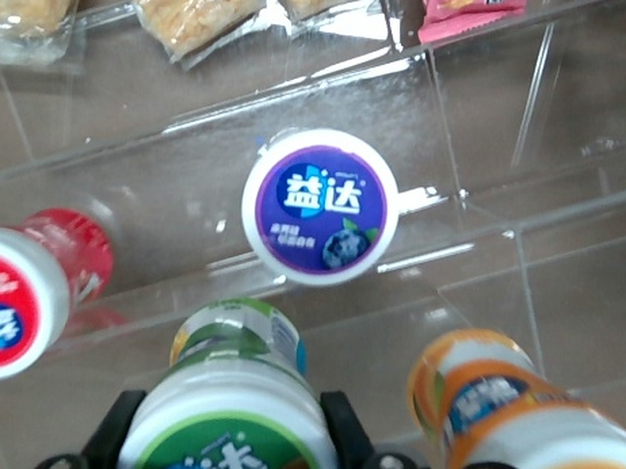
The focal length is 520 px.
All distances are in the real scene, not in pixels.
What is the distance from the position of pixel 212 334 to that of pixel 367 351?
215 mm

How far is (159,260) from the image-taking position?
35.0 cm

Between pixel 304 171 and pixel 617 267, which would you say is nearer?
pixel 304 171

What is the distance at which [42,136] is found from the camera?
1.088ft

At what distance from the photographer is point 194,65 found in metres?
0.330

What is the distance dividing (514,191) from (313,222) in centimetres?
22.2

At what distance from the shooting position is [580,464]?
13.4cm

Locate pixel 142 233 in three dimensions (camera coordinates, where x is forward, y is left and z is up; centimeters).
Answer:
(34.6, 11.6, 0.1)

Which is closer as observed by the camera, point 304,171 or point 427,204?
point 304,171

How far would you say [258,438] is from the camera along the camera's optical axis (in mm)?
121

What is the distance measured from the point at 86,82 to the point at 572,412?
319 mm

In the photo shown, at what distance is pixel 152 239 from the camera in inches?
13.69

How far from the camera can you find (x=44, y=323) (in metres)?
0.182

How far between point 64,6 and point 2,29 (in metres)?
0.036

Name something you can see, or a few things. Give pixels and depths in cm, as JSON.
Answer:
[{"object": "blue-lidded canister", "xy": [320, 208], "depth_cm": 18.1}, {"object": "green gum", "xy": [228, 454], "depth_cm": 12.1}, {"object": "orange-lidded canister", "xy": [544, 441], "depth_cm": 13.8}]

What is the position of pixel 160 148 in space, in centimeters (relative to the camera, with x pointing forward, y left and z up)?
(33.8, 10.1, 5.7)

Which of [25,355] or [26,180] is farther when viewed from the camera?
[26,180]

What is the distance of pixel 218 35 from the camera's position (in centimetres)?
29.3
